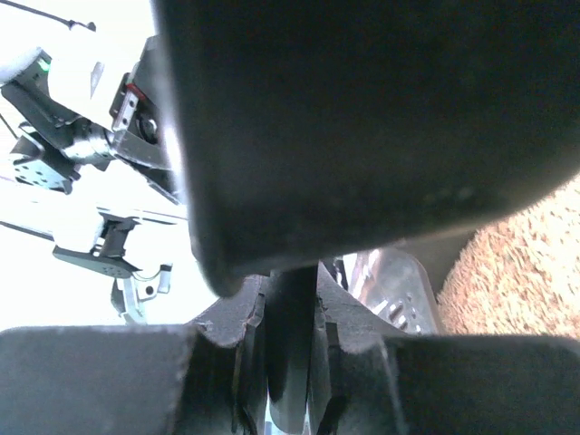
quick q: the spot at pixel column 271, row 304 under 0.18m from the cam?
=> yep
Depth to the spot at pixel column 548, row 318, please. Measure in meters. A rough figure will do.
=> roughly 0.15m
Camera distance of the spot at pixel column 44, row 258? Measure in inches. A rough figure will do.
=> roughly 31in
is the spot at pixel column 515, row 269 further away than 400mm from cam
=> nope
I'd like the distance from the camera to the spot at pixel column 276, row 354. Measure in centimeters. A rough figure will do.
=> roughly 10cm
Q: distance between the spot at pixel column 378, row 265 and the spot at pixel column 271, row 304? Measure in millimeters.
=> roughly 120mm
